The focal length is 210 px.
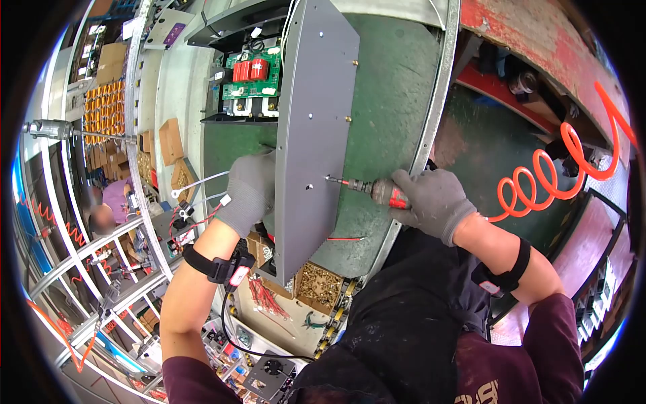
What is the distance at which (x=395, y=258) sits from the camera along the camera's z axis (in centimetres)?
51.3

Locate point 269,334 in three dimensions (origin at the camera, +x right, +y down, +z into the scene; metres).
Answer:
(-0.367, 0.795, 1.066)

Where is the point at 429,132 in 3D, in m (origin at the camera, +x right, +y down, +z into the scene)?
(0.179, -0.130, 0.319)

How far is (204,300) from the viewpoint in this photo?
225 millimetres

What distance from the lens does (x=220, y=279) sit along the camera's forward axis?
23.8 cm

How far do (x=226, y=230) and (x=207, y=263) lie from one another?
0.173ft

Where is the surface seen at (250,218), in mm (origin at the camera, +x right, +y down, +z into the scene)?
(-104, 16, 261)

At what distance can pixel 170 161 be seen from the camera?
671mm

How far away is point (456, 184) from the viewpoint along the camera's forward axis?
24.5 centimetres

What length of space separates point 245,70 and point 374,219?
0.356 meters

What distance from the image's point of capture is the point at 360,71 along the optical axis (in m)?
0.322

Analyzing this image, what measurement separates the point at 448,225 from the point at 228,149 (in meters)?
0.572

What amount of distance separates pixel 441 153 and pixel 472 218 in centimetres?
93.3

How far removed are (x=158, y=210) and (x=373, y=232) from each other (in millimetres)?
1047

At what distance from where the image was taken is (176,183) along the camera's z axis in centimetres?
71.0

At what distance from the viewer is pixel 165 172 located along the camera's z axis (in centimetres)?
80.3

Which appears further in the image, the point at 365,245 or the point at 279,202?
the point at 365,245

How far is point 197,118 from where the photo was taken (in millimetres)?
553

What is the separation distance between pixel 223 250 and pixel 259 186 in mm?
100
